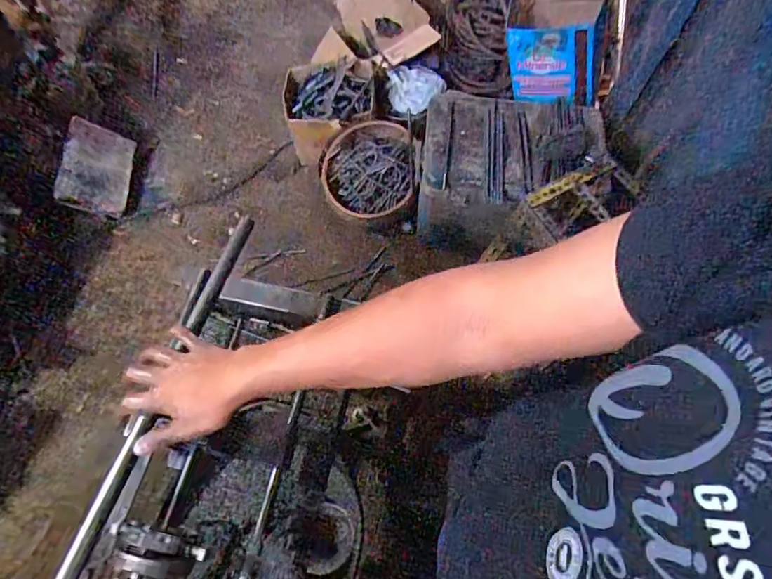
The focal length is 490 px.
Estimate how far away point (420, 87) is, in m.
1.616
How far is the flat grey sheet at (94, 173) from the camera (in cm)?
162.4
